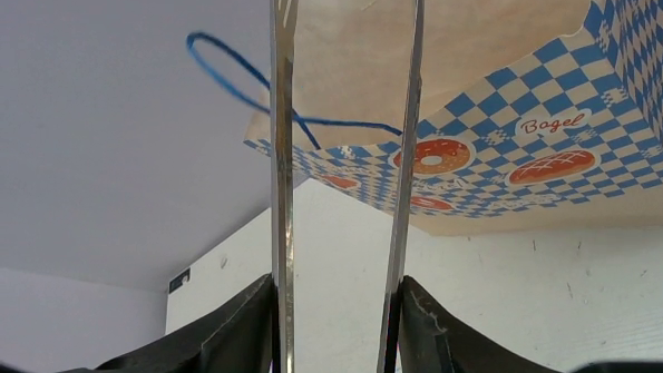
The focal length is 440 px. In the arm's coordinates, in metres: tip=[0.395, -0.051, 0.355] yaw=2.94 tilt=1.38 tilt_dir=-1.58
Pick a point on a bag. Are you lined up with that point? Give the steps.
Bag: pixel (551, 128)
Going straight down, the gripper lands at: (628, 368)
Error right in the picture ≈ 0.043 m (measured in the arm's xy plane; from this camera angle, the point appears left of the landing spot)
Error up in the picture ≈ 0.109 m
Picture right, in the arm's axes = (cos(yaw), sin(yaw)) = (cos(2.94), sin(2.94)) = (-0.980, 0.200)
Picture up, in the arm's axes = (-sin(yaw), cos(yaw)) = (-0.200, -0.980)
Move = error right × picture right + error up × picture up = 0.043 × (-0.980, 0.200) + 0.109 × (-0.200, -0.980) = (-0.064, -0.098) m
Goal = tip + move = (0.395, -0.051) + (-0.064, -0.098) = (0.331, -0.149) m
Distance to move = √((-0.064)² + (-0.098)²) = 0.117 m
Lined up (within 0.02 m)? 0.117 ≥ 0.02, so no
